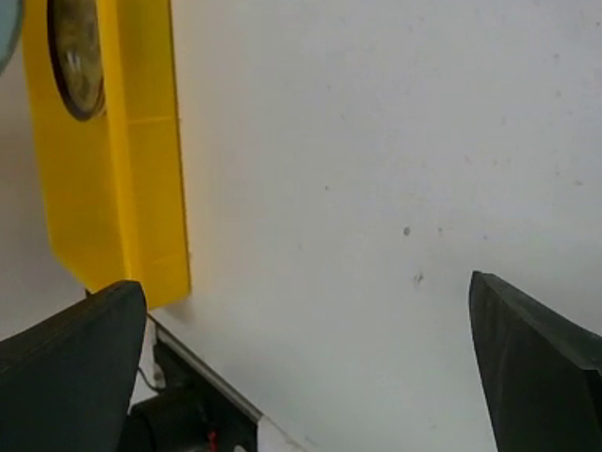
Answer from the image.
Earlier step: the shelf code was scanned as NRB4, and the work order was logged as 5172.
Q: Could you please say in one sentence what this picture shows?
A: A close view of a pale, speckled surface between two dark gripper fingers, with a yellow object that has a round feature at the upper left.
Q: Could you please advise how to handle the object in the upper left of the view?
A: Approach it slowly and grip it gently by its straight edges, keeping clear of the round part.
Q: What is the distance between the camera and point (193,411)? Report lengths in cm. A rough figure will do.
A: 59
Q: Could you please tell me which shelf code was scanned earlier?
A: NRB4
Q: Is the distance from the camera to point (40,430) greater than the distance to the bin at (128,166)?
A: No.
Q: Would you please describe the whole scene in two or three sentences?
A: Most of the view is a plain whitish surface with a few small dark specks. A bright yellow object with a dark-rimmed round feature is at the upper left, and some dark clutter lies beyond the surface's edge at the bottom. Two dark gripper fingers reach in from the lower left and lower right.
